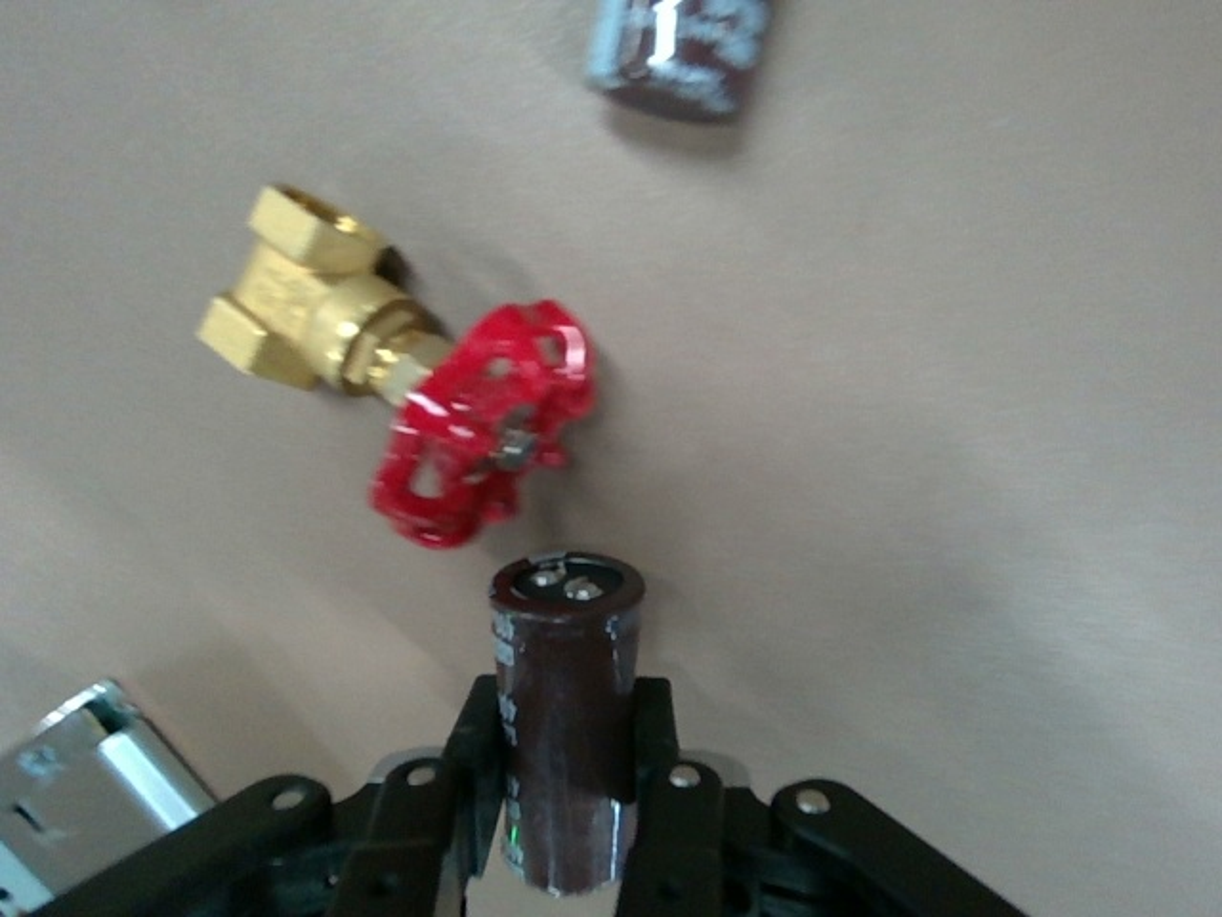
- the red valve at <482, 421> end-to-end length (cm): 5
